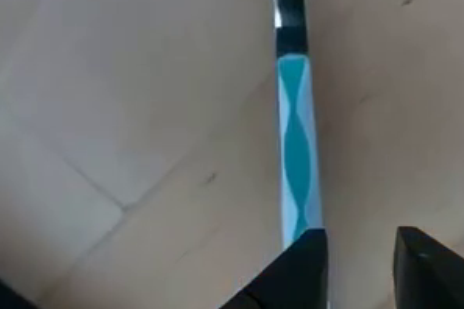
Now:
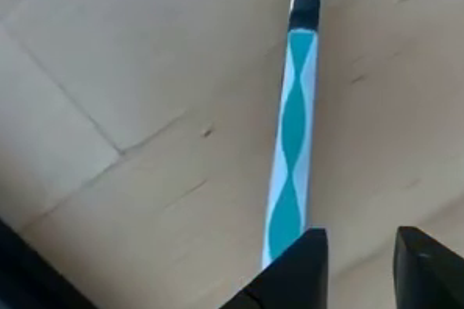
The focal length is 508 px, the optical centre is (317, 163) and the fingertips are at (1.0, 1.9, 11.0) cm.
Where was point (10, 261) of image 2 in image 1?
out of view
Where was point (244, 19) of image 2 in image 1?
[230, 52]
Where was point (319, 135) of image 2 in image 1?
[328, 165]
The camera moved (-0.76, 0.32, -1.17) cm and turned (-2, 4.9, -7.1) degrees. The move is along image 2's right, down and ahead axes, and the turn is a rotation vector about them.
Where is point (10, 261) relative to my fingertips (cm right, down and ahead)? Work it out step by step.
Same point in image 1: out of view, so can't triangulate
Depth ≈ 13.6 cm
Right of the camera = (x − centre x) × depth ÷ focal length = (10 − 317) × 13.6 ÷ 508 = -8.2 cm
Down from the camera = (y − centre y) × depth ÷ focal length = (261 − 163) × 13.6 ÷ 508 = 2.6 cm
Offset = (right, down, depth) − fingertips = (-8.2, 2.6, 13.6) − (1.0, 1.9, 11.0) = (-9.2, 0.7, 2.6) cm
If I closed now, would that point be between the fingertips? no
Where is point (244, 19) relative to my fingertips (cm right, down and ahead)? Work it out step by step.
Same point in image 1: (230, 52)
Lens distortion: small
Corrected for the turn = (230, 52) rotated by (2, -4.9, 7.1) degrees = (200, 18)
Parallax in x = 200 − 244 = -44 px
Pixels from centre = 200 − 317 = -117 px
Depth = (focal length × move right − pixels from centre × move ahead) ÷ parallax = (508 × (-0.76) − (-117) × (-1.17)) ÷ (-44) = (-386.08 − 136.89) ÷ (-44) = -522.97 ÷ (-44) = 11.9 cm
Right of the camera = (x − centre x) × depth ÷ focal length = (244 − 317) × 11.9 ÷ 508 = -1.7 cm
Down from the camera = (y − centre y) × depth ÷ focal length = (19 − 163) × 11.9 ÷ 508 = -3.4 cm
Offset = (right, down, depth) − fingertips = (-1.7, -3.4, 11.9) − (1.0, 1.9, 11.0) = (-2.7, -5.3, 0.9) cm
If I closed now, would that point be between the fingertips? no
